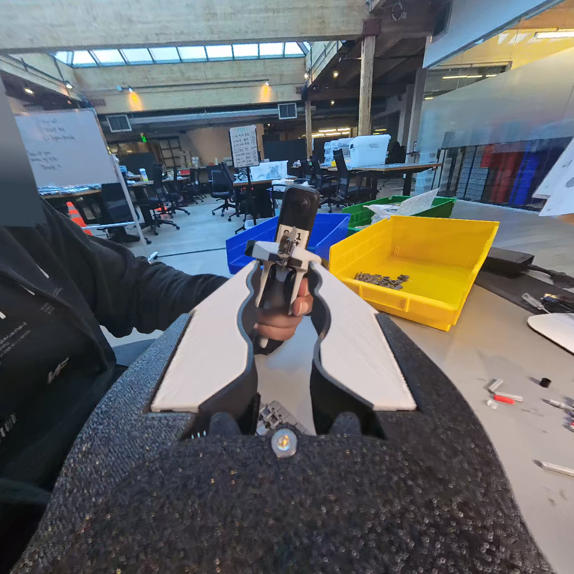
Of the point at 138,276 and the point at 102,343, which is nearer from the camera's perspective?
the point at 102,343

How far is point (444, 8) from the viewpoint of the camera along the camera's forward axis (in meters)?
3.821

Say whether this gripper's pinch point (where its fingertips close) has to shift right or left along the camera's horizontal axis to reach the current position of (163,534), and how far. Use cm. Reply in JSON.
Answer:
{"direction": "left", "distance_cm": 2.0}

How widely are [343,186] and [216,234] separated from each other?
79.81 inches

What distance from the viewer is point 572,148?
0.319 m

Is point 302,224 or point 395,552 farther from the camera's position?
point 302,224

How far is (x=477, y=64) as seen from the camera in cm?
406.7

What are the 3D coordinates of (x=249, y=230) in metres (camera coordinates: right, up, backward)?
(-0.094, 0.140, -0.597)

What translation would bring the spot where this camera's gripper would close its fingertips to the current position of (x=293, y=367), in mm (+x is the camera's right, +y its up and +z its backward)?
(8, -122, -168)

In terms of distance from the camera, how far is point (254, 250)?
0.213 m

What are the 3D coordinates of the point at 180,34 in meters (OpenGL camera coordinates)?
(-1.622, 3.832, -3.655)

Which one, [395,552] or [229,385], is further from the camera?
[229,385]

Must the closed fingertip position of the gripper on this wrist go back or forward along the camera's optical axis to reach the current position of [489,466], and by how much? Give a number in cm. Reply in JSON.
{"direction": "back", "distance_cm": 10.1}

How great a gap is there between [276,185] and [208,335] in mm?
2369

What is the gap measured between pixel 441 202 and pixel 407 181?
287.0 cm

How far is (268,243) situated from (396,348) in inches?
5.73

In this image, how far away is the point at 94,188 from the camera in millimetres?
2846

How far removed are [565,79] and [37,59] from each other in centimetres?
837.0

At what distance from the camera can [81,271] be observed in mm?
336

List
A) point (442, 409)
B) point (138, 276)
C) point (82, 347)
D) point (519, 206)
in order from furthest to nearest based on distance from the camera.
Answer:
1. point (519, 206)
2. point (138, 276)
3. point (82, 347)
4. point (442, 409)

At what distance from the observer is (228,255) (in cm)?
53.5

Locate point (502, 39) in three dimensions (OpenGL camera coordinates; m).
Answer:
(3.262, 3.760, -3.652)

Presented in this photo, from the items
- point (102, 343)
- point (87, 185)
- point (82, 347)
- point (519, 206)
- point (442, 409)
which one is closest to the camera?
point (442, 409)

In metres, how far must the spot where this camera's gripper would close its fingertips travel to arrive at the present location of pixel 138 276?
0.338

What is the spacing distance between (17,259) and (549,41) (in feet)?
20.227

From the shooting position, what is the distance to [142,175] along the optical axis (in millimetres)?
4203

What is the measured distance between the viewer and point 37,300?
24.4 cm
